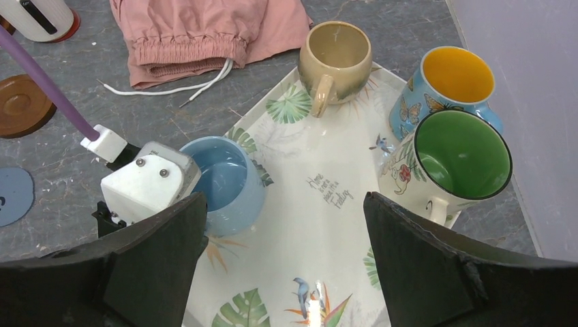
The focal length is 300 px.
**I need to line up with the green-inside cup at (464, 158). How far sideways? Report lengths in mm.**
215 right

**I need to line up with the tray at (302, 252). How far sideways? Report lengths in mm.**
20 right

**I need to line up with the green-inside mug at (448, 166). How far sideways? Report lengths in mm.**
212 right

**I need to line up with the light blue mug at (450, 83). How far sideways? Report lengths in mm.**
208 right

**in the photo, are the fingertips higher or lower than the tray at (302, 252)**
higher

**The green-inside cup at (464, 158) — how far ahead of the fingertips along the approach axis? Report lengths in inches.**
5.8

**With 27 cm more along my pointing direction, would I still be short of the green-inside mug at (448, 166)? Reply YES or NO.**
NO

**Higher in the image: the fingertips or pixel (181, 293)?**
the fingertips

